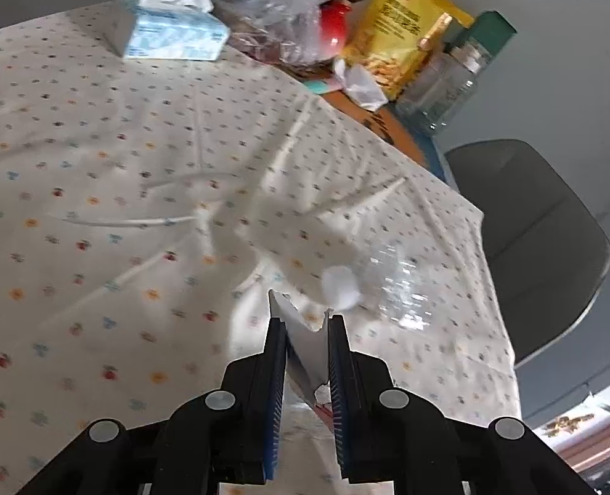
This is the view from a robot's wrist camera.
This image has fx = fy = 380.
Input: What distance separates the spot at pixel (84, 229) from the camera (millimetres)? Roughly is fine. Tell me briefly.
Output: The depth is 207 mm.
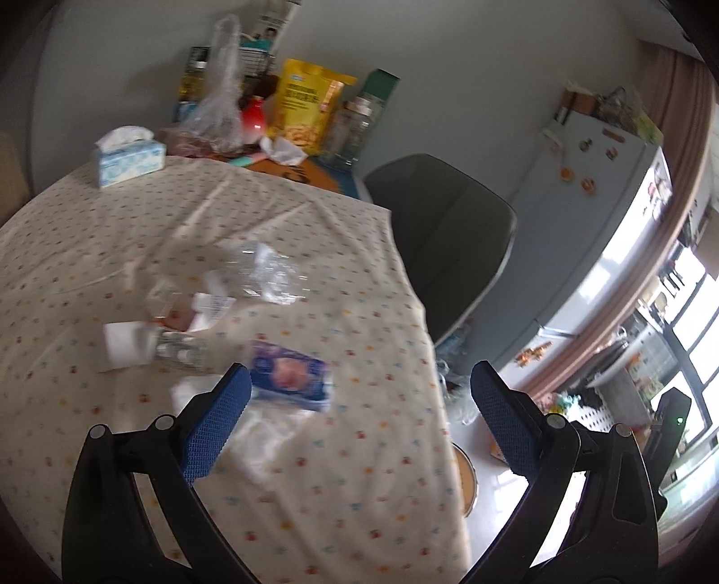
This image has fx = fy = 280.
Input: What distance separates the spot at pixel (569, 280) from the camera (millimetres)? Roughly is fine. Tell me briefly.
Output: The depth is 794 mm.
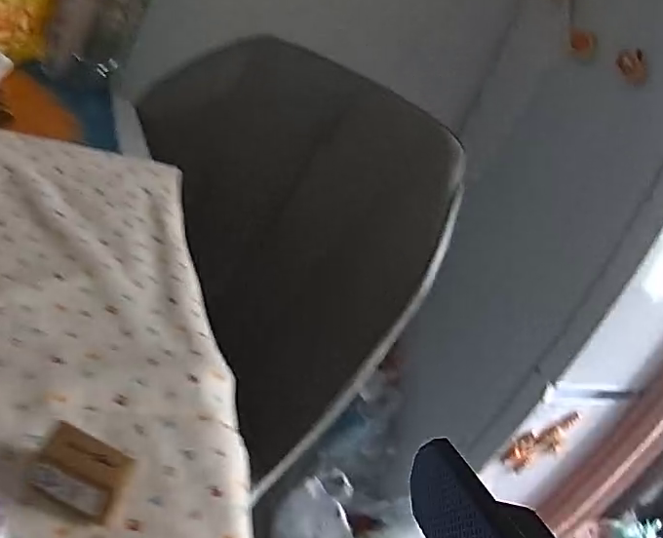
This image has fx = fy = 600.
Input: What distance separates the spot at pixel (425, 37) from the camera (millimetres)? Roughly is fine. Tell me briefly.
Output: The depth is 1152 mm.
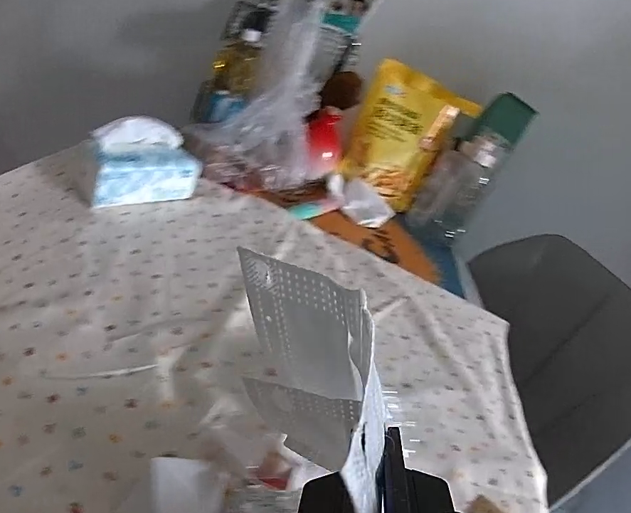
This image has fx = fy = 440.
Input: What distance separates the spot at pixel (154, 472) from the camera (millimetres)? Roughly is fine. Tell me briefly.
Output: The depth is 204 mm.
